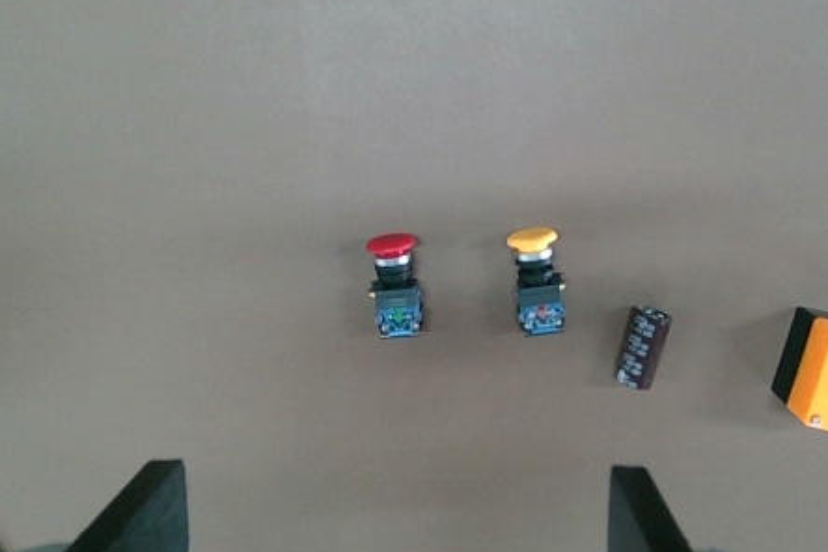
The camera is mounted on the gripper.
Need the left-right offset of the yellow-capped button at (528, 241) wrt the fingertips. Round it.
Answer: 0.07m right
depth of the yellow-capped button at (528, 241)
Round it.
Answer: 0.55m
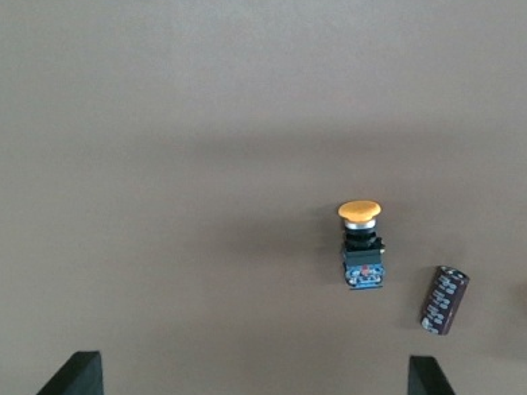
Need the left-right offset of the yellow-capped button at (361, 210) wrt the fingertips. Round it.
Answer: 0.08m right
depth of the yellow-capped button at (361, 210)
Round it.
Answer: 0.48m
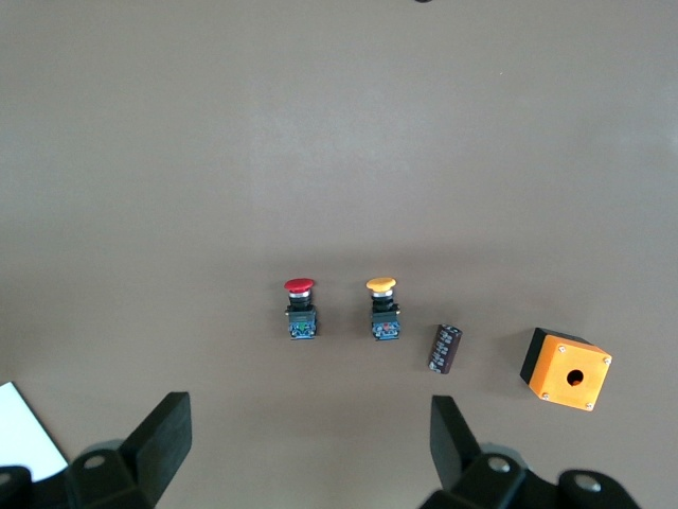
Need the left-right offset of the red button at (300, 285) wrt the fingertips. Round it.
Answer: 0.04m left
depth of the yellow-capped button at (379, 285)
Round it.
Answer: 0.53m
